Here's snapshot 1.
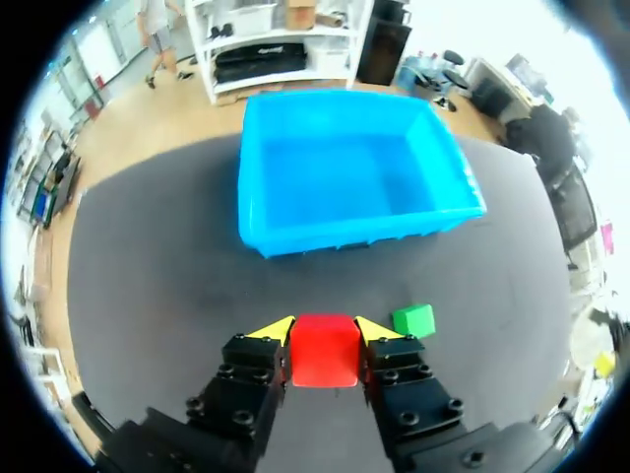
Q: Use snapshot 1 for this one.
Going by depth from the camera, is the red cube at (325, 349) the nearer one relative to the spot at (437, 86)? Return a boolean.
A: True
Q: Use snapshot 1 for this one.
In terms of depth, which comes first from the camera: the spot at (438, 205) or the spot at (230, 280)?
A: The spot at (230, 280).
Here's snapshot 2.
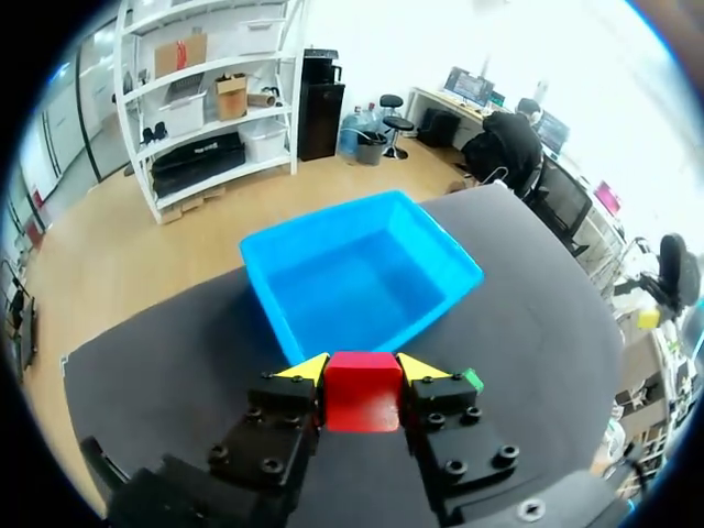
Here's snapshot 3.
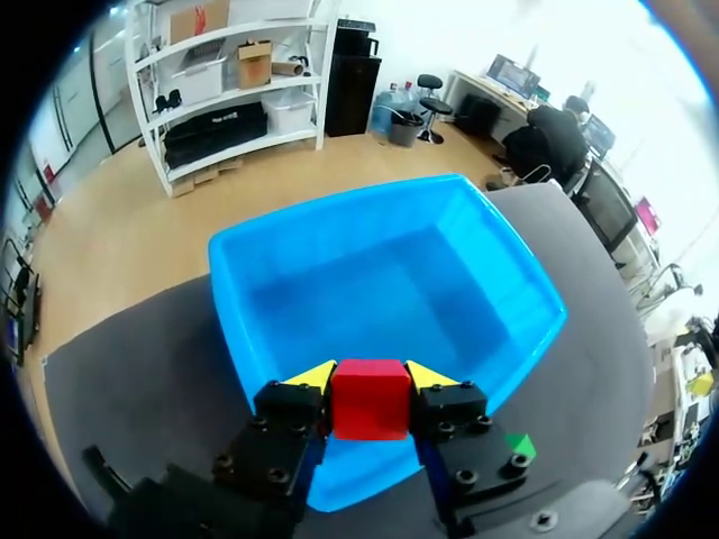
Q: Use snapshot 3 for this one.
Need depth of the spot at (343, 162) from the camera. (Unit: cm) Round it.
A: Approximately 143 centimeters.
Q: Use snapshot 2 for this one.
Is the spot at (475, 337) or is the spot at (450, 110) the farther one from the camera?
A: The spot at (450, 110).
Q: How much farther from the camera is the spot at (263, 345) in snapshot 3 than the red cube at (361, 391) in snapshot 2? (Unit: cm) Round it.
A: 7 centimeters.
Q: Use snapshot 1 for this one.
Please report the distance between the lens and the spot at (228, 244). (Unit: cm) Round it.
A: Approximately 20 centimeters.
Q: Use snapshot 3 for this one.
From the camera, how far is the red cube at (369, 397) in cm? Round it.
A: Approximately 8 centimeters.
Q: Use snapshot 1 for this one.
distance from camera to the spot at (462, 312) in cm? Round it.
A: Approximately 20 centimeters.
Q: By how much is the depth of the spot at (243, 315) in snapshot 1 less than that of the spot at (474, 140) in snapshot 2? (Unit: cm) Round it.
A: 128 centimeters.
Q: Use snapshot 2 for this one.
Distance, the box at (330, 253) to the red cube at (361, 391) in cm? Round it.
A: Approximately 24 centimeters.
